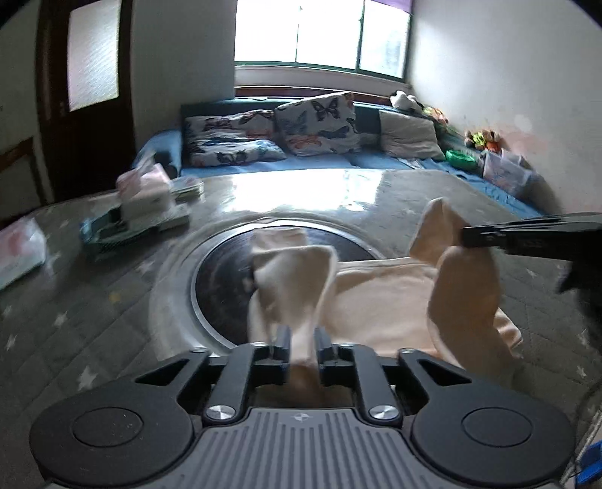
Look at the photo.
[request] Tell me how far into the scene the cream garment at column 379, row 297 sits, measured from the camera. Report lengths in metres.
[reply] 0.30 m.
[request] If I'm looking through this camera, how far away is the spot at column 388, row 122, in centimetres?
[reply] 202 cm.
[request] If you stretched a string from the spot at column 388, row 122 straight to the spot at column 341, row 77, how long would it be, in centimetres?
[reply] 86 cm.
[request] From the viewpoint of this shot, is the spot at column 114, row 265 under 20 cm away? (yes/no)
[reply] No.
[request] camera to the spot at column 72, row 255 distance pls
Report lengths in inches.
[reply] 12 in.
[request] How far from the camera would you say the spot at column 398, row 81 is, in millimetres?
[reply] 2621 mm.
